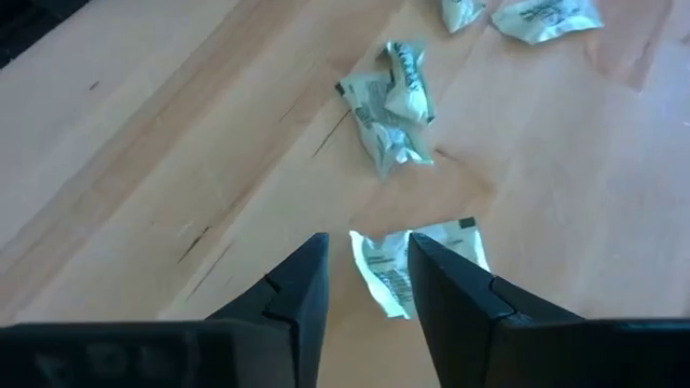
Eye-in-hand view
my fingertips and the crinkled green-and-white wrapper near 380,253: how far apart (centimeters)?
3.2 centimeters.
